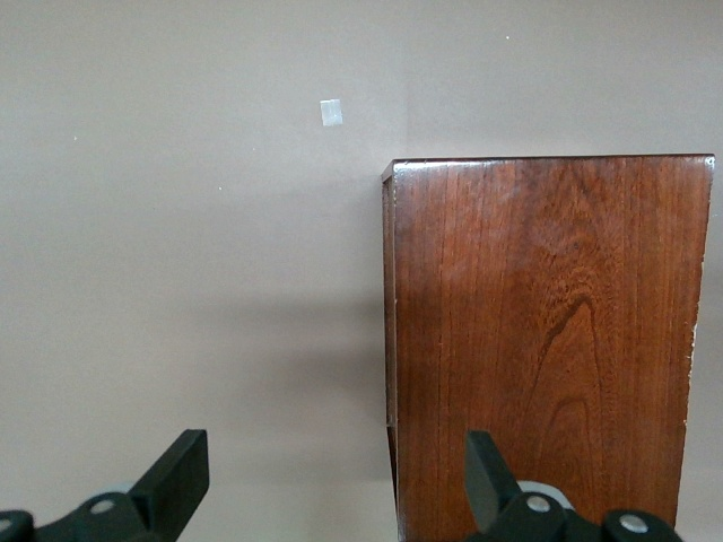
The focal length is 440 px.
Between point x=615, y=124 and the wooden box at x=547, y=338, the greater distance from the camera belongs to point x=615, y=124.
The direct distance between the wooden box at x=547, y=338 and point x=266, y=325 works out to 0.353 m.
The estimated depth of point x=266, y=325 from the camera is 0.577 m.
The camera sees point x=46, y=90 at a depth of 0.524 m.
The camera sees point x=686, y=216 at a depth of 0.353 m.
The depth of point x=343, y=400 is 0.596 m.
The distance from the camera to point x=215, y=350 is 0.581 m.
